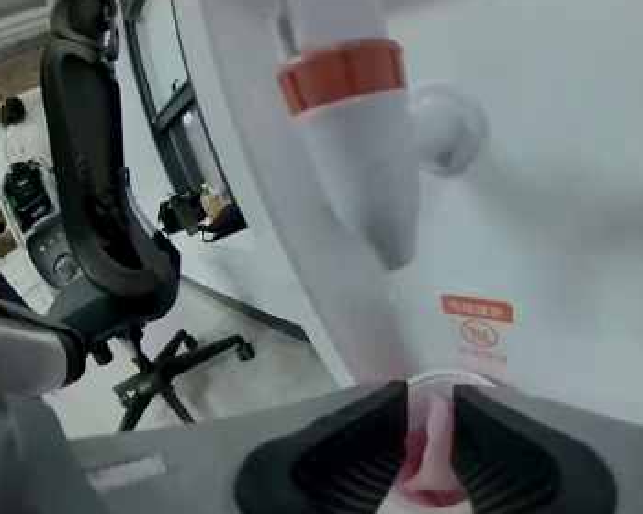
Q: What's the camera depth reading for the spot at x=208, y=230? (in mm)
A: The depth is 1243 millimetres.
Q: please estimate depth for the red tap seen at x=348, y=78
(in mm)
A: That's 44 millimetres.
Q: For this image, determine the depth of the spot at x=225, y=257. (in mm)
A: Roughly 1154 millimetres from the viewpoint.
